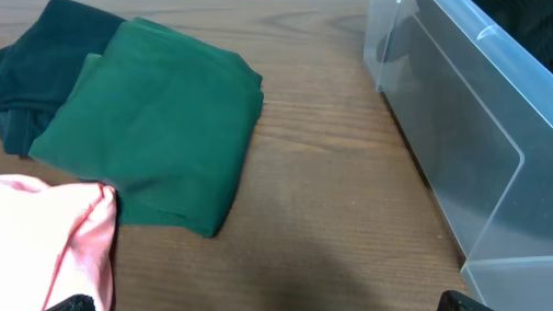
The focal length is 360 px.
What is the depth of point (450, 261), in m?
0.241
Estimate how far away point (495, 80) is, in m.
0.166
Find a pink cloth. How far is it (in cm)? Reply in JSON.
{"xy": [8, 234], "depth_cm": 20.1}
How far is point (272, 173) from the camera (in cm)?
29.5
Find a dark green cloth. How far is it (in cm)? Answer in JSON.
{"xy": [149, 131], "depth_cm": 23.8}
